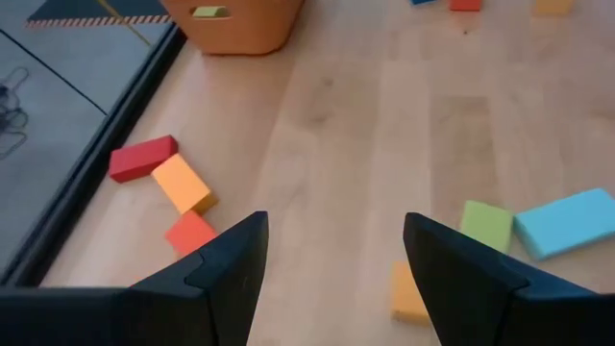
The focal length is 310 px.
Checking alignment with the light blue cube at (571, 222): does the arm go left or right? Right, as far as I can tell.
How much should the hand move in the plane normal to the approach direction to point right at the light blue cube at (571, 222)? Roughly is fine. Move 15 cm to the right and 4 cm down.
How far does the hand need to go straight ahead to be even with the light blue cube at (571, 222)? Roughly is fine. Estimated 8 cm.
